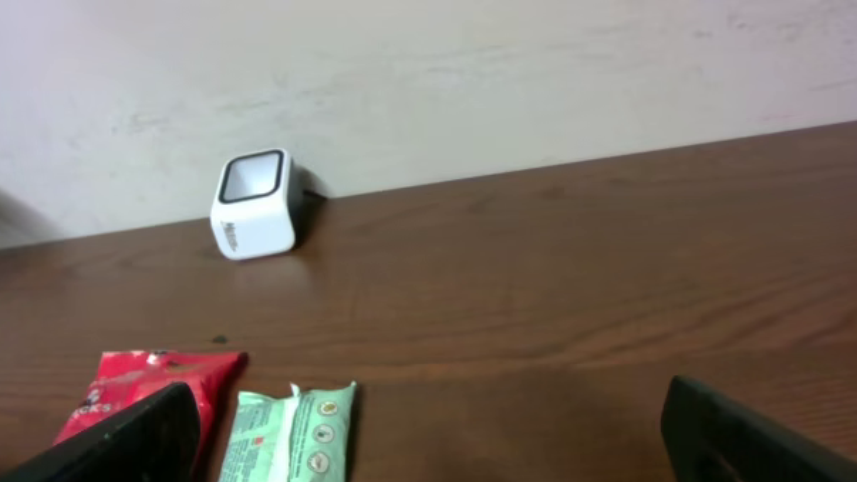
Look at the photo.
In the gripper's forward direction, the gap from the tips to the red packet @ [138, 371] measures 20.3 cm.
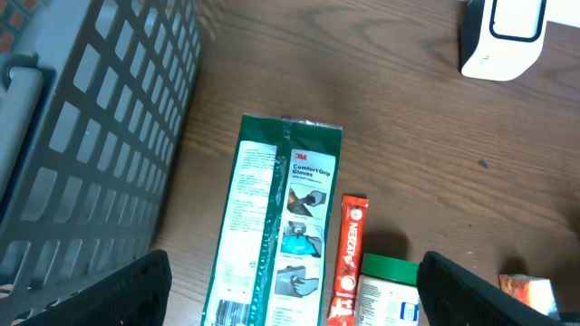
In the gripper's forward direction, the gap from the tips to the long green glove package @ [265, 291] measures 16.9 cm.
